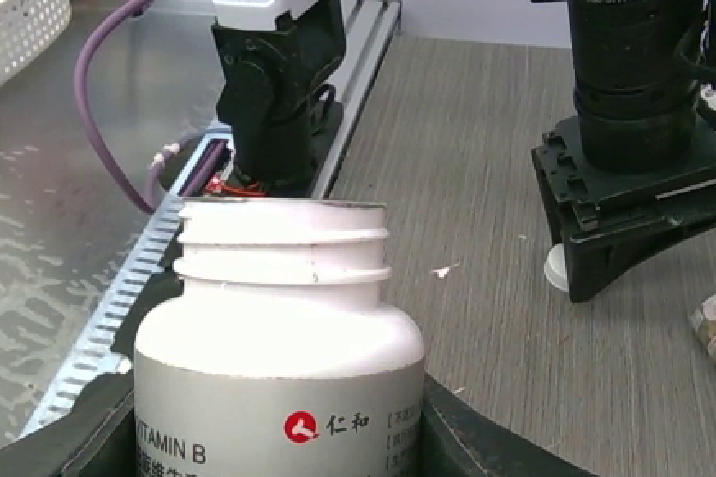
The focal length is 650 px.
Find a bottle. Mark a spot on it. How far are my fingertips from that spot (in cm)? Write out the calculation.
Where the fingertips would meet: pixel (278, 376), depth ≈ 14.9 cm
Bottle: pixel (280, 377), depth ≈ 9.0 cm
Ahead = object depth − fingertip depth = 9.0 − 14.9 = -5.9 cm
Right of the fingertips ≈ 0.1 cm
Down from the fingertips ≈ -0.7 cm
Total distance = √(ahead² + right² + down²) = √((-5.9)² + 0.1² + (-0.7)²) = 5.9 cm
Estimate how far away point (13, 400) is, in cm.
41.5
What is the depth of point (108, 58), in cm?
68.8
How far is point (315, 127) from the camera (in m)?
0.557
